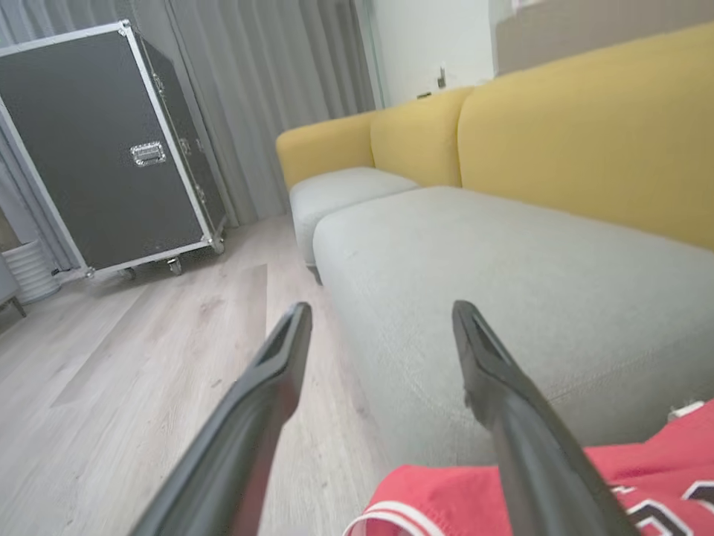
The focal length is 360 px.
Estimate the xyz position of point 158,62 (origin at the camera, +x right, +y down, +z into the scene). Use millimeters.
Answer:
(-1134, -1180, 2165)

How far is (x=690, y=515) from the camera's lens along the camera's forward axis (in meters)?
0.174

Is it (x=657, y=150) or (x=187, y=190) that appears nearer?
(x=657, y=150)

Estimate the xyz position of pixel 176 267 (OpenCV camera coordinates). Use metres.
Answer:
(-1.056, 0.001, 2.197)

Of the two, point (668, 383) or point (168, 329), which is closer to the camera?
point (668, 383)

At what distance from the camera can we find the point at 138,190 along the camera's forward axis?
2.030m

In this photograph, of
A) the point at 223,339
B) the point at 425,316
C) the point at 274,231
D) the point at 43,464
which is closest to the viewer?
the point at 425,316

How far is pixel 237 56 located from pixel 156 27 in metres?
0.575

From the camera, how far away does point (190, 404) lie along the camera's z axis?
103.9 centimetres

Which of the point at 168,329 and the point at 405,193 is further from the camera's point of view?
the point at 168,329

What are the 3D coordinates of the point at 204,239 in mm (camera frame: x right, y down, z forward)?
(-880, -164, 2177)

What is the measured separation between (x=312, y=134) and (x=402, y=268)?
6.382 ft

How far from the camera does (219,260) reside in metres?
2.334

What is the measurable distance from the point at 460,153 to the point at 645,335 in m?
1.089

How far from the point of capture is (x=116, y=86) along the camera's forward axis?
6.133 ft

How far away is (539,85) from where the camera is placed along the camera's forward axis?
3.016 ft

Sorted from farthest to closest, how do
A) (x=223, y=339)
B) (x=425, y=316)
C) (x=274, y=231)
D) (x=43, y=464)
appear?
(x=274, y=231), (x=223, y=339), (x=43, y=464), (x=425, y=316)

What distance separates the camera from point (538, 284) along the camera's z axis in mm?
515

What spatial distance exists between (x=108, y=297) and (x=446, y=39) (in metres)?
2.293

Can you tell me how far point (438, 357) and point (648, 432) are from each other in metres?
0.243

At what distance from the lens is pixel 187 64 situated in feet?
9.303

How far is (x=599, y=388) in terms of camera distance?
1.218 ft

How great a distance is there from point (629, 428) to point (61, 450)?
4.234 feet
